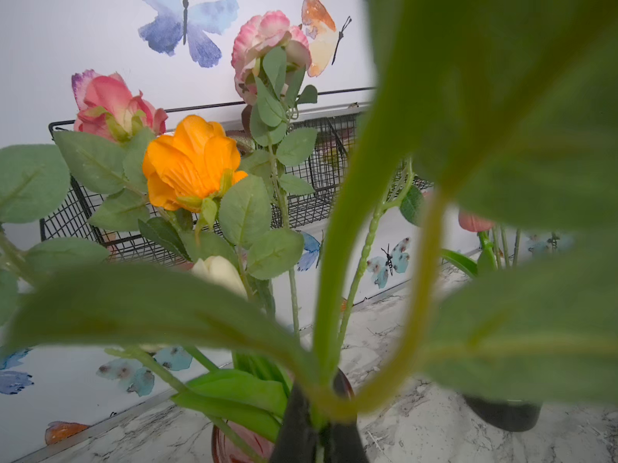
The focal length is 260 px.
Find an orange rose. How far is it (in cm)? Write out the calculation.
Pixel: (191, 161)
Edge pixels: (149, 196), (227, 137)
Span in pixels = √((227 - 149)² + (196 - 137)²) = 98 px
True span ≈ 7.1 cm
Depth = focal length · true span / span in pixels = 260 · 7.1 / 98 = 18.8 cm
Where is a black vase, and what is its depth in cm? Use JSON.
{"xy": [513, 415], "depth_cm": 33.9}
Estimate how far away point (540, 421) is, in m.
0.35
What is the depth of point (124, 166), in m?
0.20
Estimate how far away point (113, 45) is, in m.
0.33
